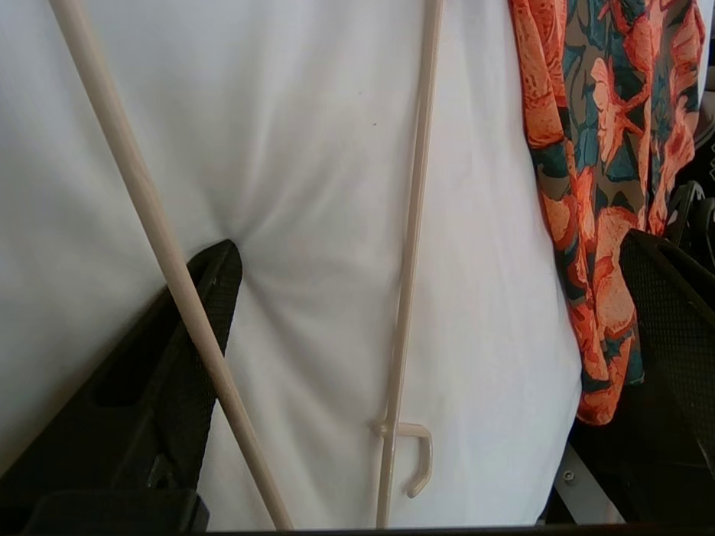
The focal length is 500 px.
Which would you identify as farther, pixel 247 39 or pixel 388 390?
pixel 388 390

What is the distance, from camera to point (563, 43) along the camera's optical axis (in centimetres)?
23.8

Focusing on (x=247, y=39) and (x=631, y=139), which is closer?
(x=247, y=39)

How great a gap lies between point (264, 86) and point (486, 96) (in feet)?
0.361

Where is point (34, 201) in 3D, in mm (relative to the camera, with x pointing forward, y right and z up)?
(71, -44, 9)

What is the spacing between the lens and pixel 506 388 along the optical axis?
0.219 meters

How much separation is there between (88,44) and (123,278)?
35 millimetres

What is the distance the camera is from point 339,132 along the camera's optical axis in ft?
0.395

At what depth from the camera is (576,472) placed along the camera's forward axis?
0.424m

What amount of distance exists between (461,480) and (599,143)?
219 mm

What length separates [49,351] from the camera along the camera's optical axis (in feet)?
0.250

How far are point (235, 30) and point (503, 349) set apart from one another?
16.7 centimetres

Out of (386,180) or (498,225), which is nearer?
(386,180)

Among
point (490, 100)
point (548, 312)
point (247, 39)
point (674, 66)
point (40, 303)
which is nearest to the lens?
point (40, 303)

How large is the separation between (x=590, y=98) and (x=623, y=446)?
307mm

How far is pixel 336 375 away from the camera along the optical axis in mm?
126

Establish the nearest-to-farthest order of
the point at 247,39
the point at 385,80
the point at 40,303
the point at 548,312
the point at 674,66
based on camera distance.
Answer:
the point at 40,303 → the point at 247,39 → the point at 385,80 → the point at 548,312 → the point at 674,66

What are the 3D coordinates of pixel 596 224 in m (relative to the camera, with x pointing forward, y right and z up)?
(0.313, 0.155, 0.028)

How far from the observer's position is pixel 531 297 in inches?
9.41

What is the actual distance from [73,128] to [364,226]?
71 mm

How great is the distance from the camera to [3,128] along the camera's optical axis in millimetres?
67

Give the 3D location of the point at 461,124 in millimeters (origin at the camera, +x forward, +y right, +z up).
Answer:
(170, 36, 50)

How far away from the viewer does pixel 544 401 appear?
0.271 metres
